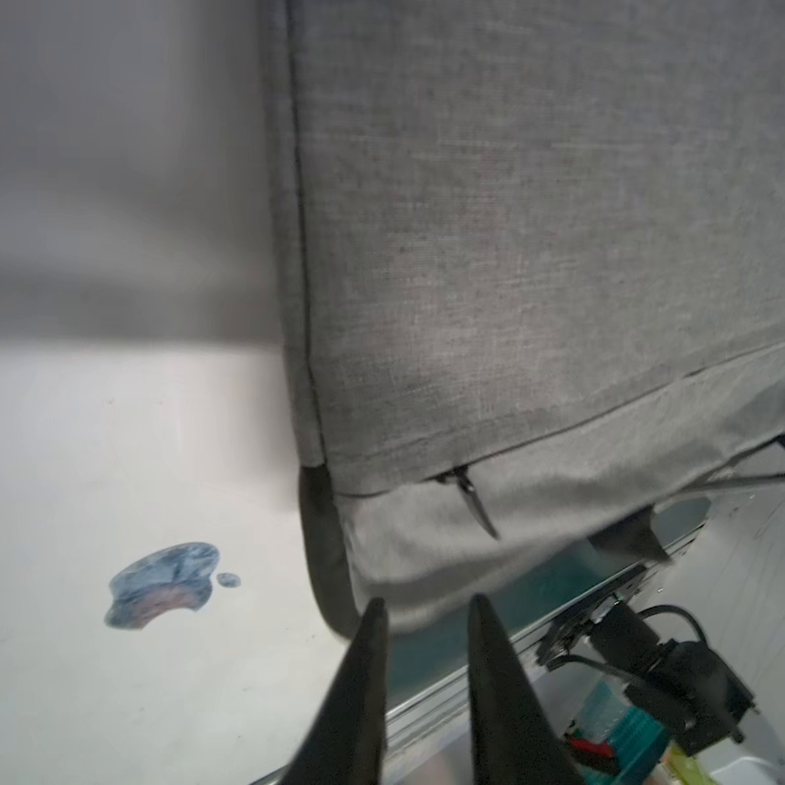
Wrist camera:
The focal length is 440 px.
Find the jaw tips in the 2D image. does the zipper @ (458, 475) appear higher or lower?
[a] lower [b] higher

b

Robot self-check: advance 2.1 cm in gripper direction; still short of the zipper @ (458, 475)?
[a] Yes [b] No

a

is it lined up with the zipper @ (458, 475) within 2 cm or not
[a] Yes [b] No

a

